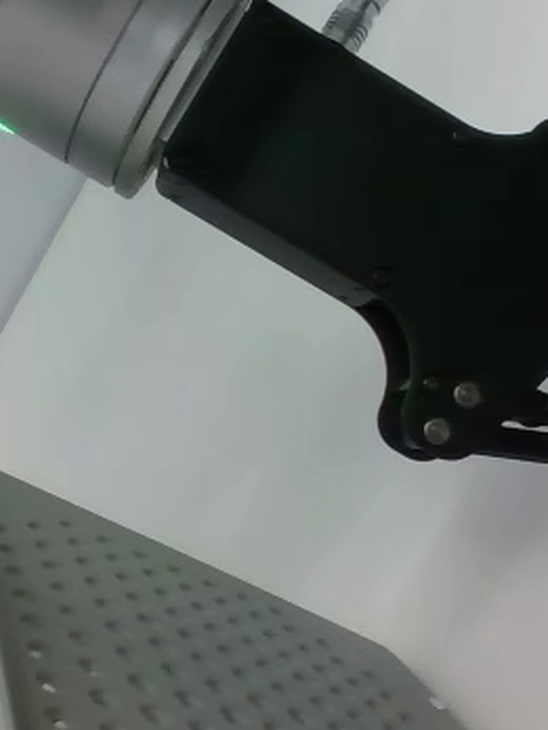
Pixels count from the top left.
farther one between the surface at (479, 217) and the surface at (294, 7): surface at (294, 7)
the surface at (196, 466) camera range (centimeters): 53
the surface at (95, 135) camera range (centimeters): 24
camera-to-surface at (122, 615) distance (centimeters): 26
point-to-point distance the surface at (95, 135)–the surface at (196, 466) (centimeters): 30
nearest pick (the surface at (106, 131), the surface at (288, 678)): surface at (106, 131)
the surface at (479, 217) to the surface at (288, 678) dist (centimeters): 11
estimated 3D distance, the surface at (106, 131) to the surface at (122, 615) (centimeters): 10
